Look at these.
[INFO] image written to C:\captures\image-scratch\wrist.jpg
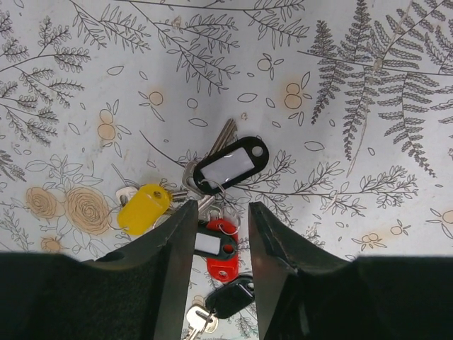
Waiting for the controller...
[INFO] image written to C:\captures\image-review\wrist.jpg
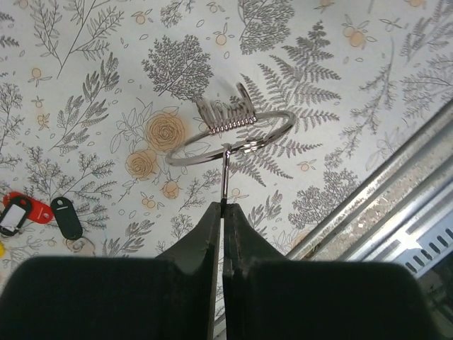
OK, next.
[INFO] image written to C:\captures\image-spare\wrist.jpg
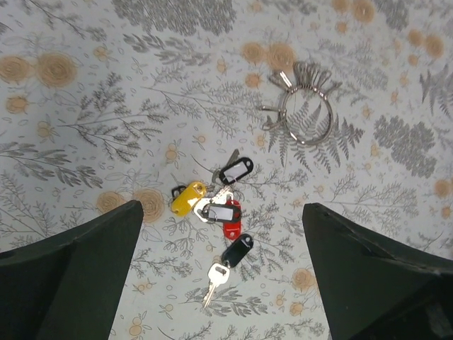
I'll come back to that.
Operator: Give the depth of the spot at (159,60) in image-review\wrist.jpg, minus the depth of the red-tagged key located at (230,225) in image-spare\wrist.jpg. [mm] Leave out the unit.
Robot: -92
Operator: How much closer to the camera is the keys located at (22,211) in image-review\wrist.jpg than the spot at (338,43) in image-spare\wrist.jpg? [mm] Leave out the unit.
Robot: 131
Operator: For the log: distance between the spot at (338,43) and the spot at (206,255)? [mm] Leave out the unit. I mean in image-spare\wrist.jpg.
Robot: 357
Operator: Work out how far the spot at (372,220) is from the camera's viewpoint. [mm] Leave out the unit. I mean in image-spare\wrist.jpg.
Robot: 397
